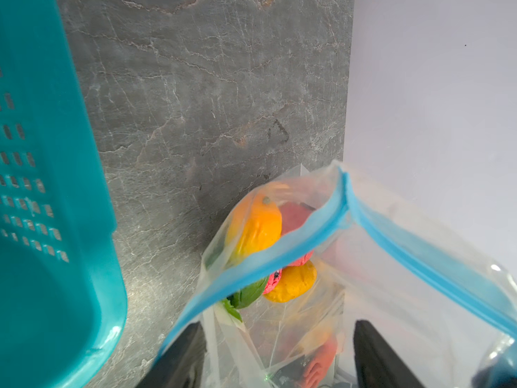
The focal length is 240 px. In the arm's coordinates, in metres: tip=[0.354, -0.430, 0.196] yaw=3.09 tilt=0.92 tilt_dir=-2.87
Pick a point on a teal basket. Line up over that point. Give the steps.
Teal basket: pixel (28, 295)
Where the gripper would land: (107, 237)
Gap right in the image ≈ -0.054 m
Gap up in the image ≈ -0.002 m
Image right, in the arm's axes = (cos(yaw), sin(yaw)) = (cos(3.09), sin(3.09)) = (-0.999, 0.052)
Image up, in the arm's axes = (-sin(yaw), cos(yaw)) = (-0.052, -0.999)
Move = gap right · image right + gap up · image up = -0.054 · (-0.999, 0.052) + (-0.002) · (-0.052, -0.999) = (0.054, -0.001) m
New position = tip + move = (0.354, -0.430) + (0.054, -0.001) = (0.408, -0.431) m
Distance to move = √(0.054² + (-0.001)²) = 0.054 m
Lined up already (within 0.02 m)? 0.054 ≥ 0.02, so no
